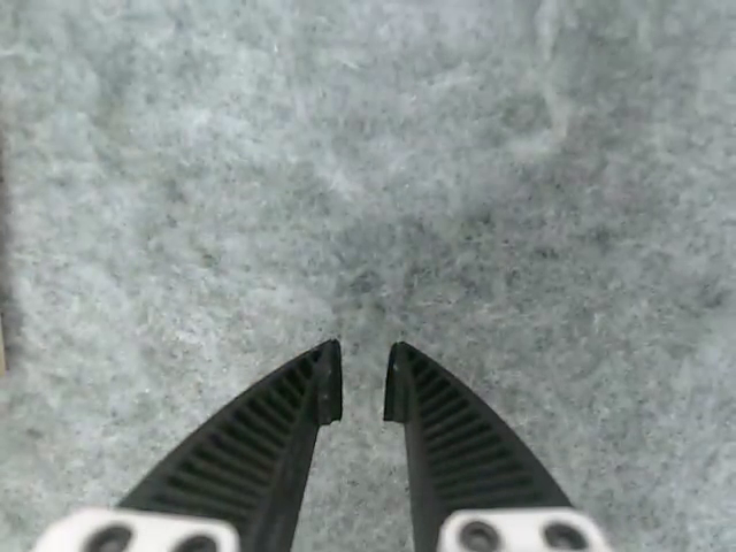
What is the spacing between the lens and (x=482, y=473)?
8.8 cm

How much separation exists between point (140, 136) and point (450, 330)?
0.302 feet

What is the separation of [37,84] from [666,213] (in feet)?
0.525

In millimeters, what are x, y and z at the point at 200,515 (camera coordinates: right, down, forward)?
(-27, 36, 78)

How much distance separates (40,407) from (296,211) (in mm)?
85

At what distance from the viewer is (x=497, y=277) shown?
0.446 ft

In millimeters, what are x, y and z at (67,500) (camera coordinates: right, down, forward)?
(-85, 61, 141)

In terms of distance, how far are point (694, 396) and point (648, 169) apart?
0.064 meters

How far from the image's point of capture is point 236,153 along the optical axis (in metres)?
0.129

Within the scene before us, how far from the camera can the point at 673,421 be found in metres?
0.144

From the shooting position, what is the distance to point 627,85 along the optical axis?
0.427 feet

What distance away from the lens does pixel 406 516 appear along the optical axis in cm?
14.5

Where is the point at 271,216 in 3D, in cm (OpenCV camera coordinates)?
(-2.7, -1.5, 13.2)

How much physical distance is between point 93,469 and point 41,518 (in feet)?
0.069

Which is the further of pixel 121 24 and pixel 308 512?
pixel 308 512

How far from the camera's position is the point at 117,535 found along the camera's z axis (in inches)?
2.82

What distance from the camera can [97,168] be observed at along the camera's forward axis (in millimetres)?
128

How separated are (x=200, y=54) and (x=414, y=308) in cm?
8.2

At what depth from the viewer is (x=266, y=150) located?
12.9cm
